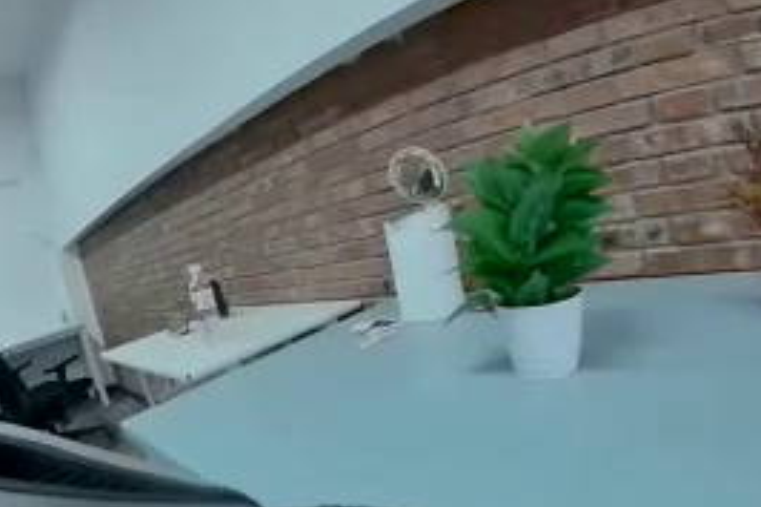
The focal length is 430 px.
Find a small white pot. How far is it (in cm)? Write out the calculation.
Position in the image: (545, 336)
Edges: (511, 346), (578, 332)
Span in the image = √((578 - 511)² + (346 - 332)²) = 68 px
Real span ≈ 7.7 cm
Distance = focal length · real span / span in the image = 430 · 7.7 / 68 = 48.7 cm
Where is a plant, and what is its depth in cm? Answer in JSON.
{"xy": [530, 244], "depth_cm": 42.7}
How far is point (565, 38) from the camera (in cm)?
73.3
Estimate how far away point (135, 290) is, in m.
2.561
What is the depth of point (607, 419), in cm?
35.9
